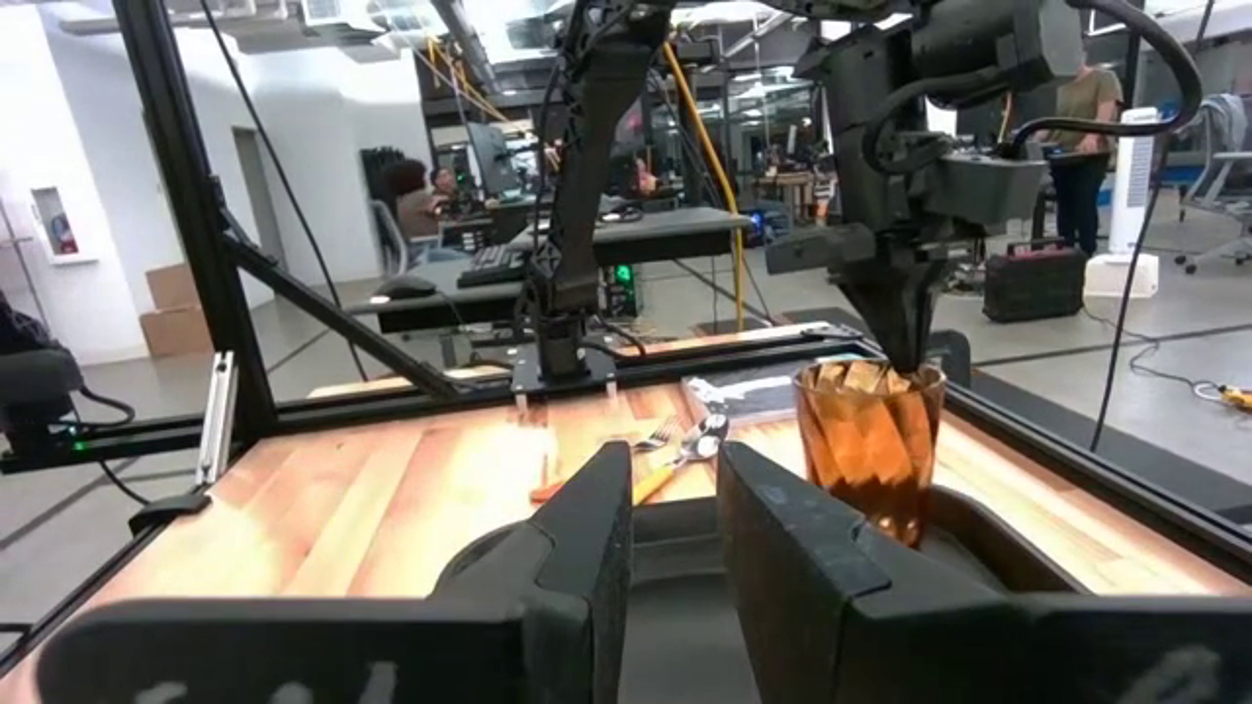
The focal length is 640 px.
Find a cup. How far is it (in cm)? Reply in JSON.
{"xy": [873, 450], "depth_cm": 36.8}
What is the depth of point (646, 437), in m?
0.618
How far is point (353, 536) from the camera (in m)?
0.491
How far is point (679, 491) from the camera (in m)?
0.512
